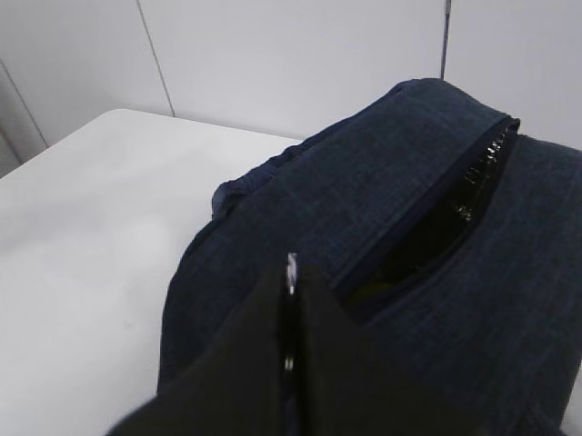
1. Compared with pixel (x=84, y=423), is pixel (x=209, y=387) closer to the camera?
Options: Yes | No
Yes
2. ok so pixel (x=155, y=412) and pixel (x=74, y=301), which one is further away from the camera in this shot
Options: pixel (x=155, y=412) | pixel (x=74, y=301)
pixel (x=74, y=301)
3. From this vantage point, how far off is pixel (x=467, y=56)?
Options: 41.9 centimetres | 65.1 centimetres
41.9 centimetres
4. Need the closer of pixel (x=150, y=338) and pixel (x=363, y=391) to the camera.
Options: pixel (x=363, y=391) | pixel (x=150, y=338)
pixel (x=363, y=391)
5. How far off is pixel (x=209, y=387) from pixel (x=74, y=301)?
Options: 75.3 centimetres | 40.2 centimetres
40.2 centimetres
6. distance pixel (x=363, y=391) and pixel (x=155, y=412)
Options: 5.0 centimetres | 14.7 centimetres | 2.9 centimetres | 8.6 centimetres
2.9 centimetres
